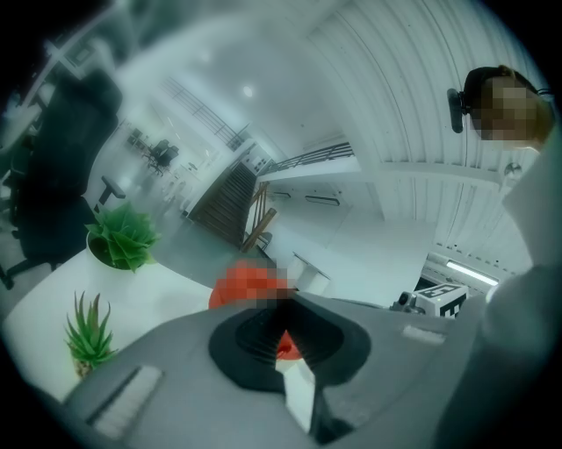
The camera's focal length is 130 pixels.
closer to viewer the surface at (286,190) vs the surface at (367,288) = the surface at (367,288)
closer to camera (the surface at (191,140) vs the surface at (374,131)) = the surface at (374,131)
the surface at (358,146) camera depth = 146 cm
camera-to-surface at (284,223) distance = 418 cm
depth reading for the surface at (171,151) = 301 cm
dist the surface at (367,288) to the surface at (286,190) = 364 cm
